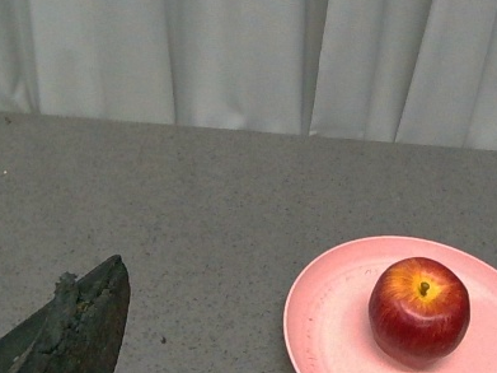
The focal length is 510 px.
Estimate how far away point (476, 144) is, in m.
0.756
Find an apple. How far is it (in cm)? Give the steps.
Pixel: (418, 302)
Endpoints: (391, 357), (445, 266)
Apparent span = sqrt((445 - 391)^2 + (357 - 266)^2) = 106 px
Actual span ≈ 8.4 cm
Depth = focal length * actual span / apparent span = 510 * 8.4 / 106 = 40.4 cm
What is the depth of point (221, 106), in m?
0.745
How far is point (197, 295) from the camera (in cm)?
47.4
